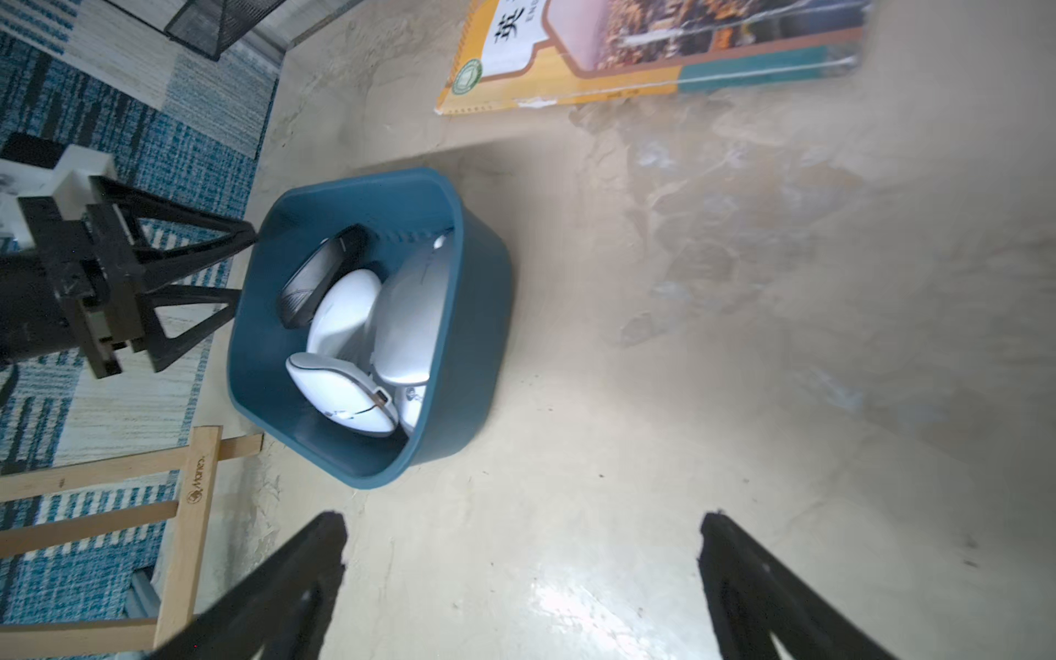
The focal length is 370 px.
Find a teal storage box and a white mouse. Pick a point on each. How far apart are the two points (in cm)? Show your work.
Teal storage box: pixel (405, 204), depth: about 25.7 cm
White mouse: pixel (335, 386), depth: about 22.1 cm
Gap across the image: about 11.6 cm
Depth gap = 25.7 - 22.1 = 3.6 cm
Straight-line distance = sqrt(gap across the image^2 + depth gap^2) = sqrt(11.6^2 + 3.6^2) = 12.1 cm
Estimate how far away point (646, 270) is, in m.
0.20
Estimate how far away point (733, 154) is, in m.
0.18
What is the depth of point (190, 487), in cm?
32.7
